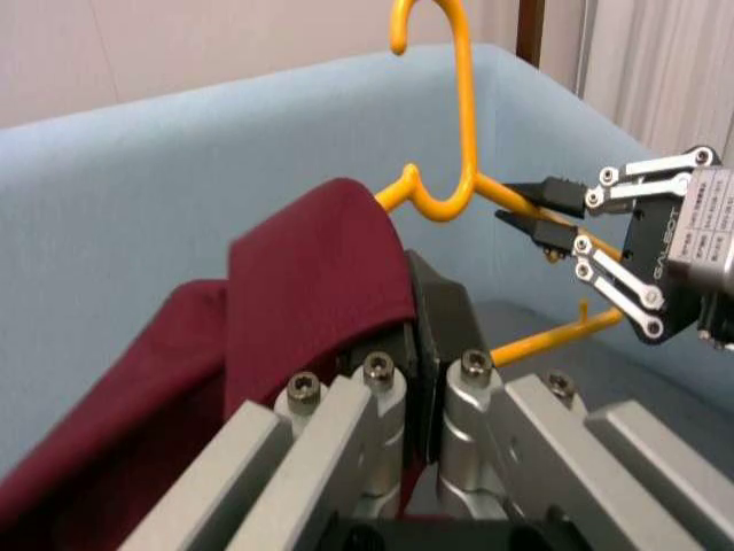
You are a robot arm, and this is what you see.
Prompt: depth from camera for point x=225, y=41
Use centimeters.
Response: Roughly 58.6cm.

Prompt: Estimate depth: point x=438, y=149. Use centimeters.
Response: Roughly 66.7cm.

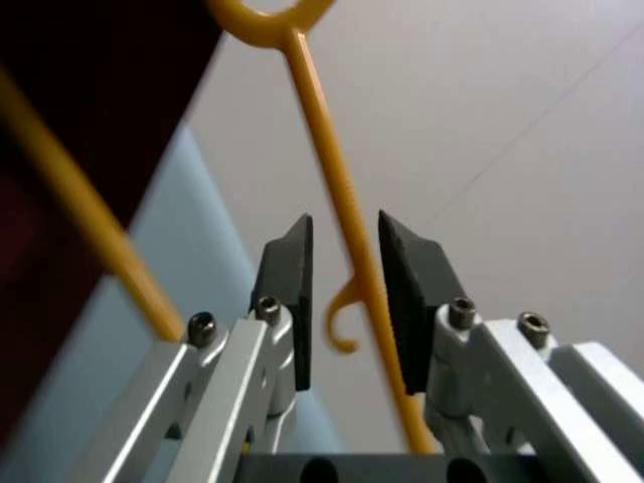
Prompt: depth from camera for point x=177, y=300
Use centimeters.
Response: Roughly 58.0cm.

Prompt: Estimate depth: point x=349, y=430. Use centimeters.
Response: Roughly 63.8cm.

